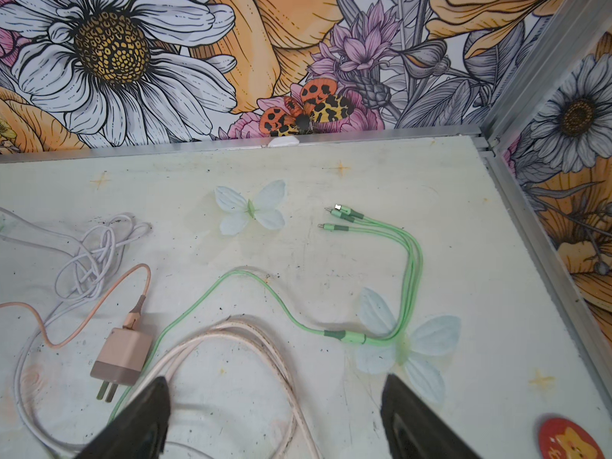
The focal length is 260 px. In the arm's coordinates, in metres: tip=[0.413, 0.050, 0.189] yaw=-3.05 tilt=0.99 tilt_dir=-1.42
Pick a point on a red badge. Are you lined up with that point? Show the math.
Red badge: at (566, 442)
Going straight down, the gripper lands at: (288, 395)
Gap right in the picture ≈ 0.236 m
Gap up in the picture ≈ -0.034 m
Picture right, in the arm's axes = (cos(yaw), sin(yaw)) = (cos(-3.05), sin(-3.05)) = (-0.996, -0.091)
Picture up, in the arm's axes = (-sin(yaw), cos(yaw)) = (0.091, -0.996)
Move = gap right × picture right + gap up × picture up = 0.236 × (-0.996, -0.091) + (-0.034) × (0.091, -0.996) = (-0.238, 0.012) m
Target = tip + move = (0.413, 0.050) + (-0.238, 0.012) = (0.175, 0.062) m
Length of the move = √((-0.238)² + 0.012²) = 0.238 m
Lined up (within 0.02 m)? 0.238 ≥ 0.02, so no
